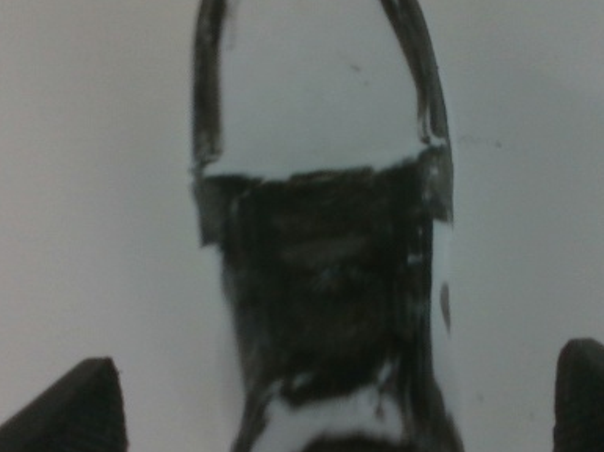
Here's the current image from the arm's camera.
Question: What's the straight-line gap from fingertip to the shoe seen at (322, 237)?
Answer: roughly 1.2 in

